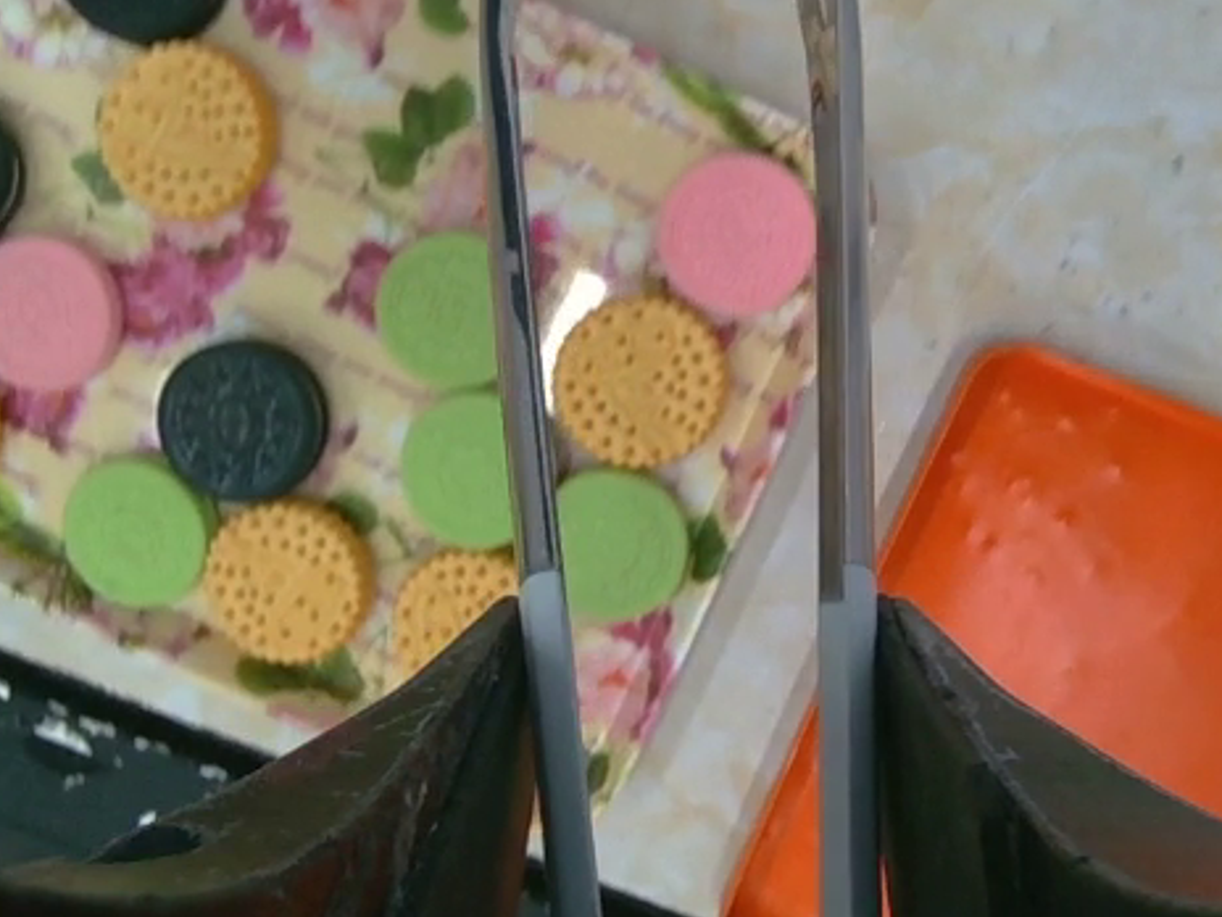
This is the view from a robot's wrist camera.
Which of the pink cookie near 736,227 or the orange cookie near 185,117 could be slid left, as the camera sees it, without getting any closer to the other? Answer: The orange cookie
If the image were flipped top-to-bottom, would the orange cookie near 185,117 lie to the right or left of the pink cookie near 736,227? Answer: Left
